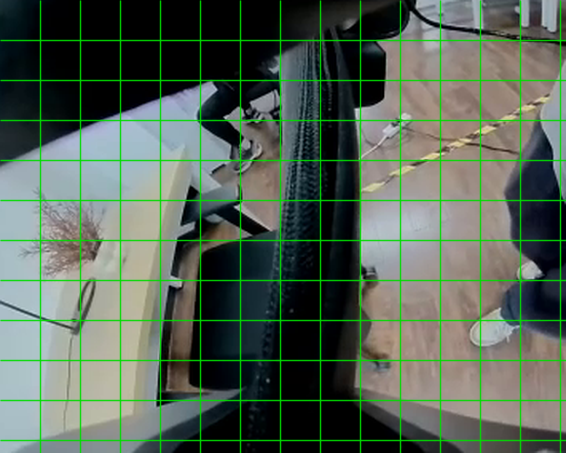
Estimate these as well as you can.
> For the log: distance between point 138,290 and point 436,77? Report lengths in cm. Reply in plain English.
About 197.8 centimeters.
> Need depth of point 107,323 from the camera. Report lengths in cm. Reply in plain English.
The depth is 51.1 centimeters.
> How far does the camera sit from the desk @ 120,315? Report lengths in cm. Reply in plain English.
49.1 centimeters, roughly.
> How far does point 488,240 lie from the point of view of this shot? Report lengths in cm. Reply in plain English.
Around 78.1 centimeters.
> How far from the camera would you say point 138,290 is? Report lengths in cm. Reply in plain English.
Approximately 48.8 centimeters.
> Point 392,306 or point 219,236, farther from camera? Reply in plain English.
The farther one is point 219,236.
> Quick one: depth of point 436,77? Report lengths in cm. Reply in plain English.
Maybe 137.3 centimeters.
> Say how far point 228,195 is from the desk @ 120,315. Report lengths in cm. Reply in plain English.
I'd say 41.6 centimeters.
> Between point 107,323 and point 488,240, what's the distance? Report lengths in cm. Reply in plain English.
I'd say 131.3 centimeters.
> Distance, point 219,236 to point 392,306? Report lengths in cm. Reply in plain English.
My estimate is 117.2 centimeters.
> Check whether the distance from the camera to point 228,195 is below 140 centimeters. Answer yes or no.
Yes.
